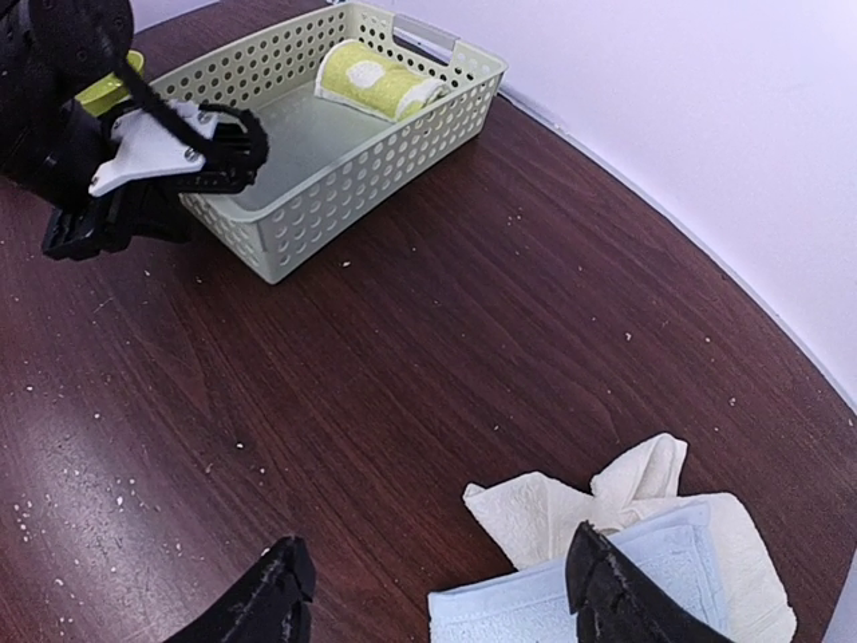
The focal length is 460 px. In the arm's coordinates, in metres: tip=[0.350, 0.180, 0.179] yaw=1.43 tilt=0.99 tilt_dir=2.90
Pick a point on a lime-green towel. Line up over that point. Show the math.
Lime-green towel: pixel (362, 79)
Where the gripper would land: (396, 571)
Error right in the image ≈ -0.054 m
Error up in the image ≈ 0.394 m
Image right, in the arm's axes = (cos(yaw), sin(yaw)) = (cos(1.43), sin(1.43)) = (0.140, 0.990)
Image up, in the arm's axes = (-sin(yaw), cos(yaw)) = (-0.990, 0.140)
Move = error right × image right + error up × image up = -0.054 × (0.140, 0.990) + 0.394 × (-0.990, 0.140) = (-0.398, 0.002) m
New position = tip + move = (0.350, 0.180) + (-0.398, 0.002) = (-0.048, 0.182) m
Length of the move = √((-0.398)² + 0.002²) = 0.398 m
Lined up to begin with (within 0.02 m)? 0.398 ≥ 0.02, so no
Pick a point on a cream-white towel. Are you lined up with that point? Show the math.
Cream-white towel: pixel (530, 515)
Where the gripper would land: (396, 571)
Error right in the image ≈ 0.078 m
Error up in the image ≈ 0.032 m
Image right, in the arm's axes = (cos(yaw), sin(yaw)) = (cos(1.43), sin(1.43)) = (0.140, 0.990)
Image up, in the arm's axes = (-sin(yaw), cos(yaw)) = (-0.990, 0.140)
Move = error right × image right + error up × image up = 0.078 × (0.140, 0.990) + 0.032 × (-0.990, 0.140) = (-0.021, 0.082) m
New position = tip + move = (0.350, 0.180) + (-0.021, 0.082) = (0.329, 0.262) m
Length of the move = √((-0.021)² + 0.082²) = 0.085 m
Lined up (within 0.02 m)? 0.085 ≥ 0.02, so no
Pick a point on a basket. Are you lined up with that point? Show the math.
Basket: pixel (340, 160)
Where the gripper would land: (396, 571)
Error right in the image ≈ -0.050 m
Error up in the image ≈ 0.234 m
Image right, in the arm's axes = (cos(yaw), sin(yaw)) = (cos(1.43), sin(1.43)) = (0.140, 0.990)
Image up, in the arm's axes = (-sin(yaw), cos(yaw)) = (-0.990, 0.140)
Move = error right × image right + error up × image up = -0.050 × (0.140, 0.990) + 0.234 × (-0.990, 0.140) = (-0.239, -0.017) m
New position = tip + move = (0.350, 0.180) + (-0.239, -0.017) = (0.111, 0.163) m
Length of the move = √((-0.239)² + (-0.017)²) = 0.240 m
Lined up (within 0.02 m)? 0.240 ≥ 0.02, so no
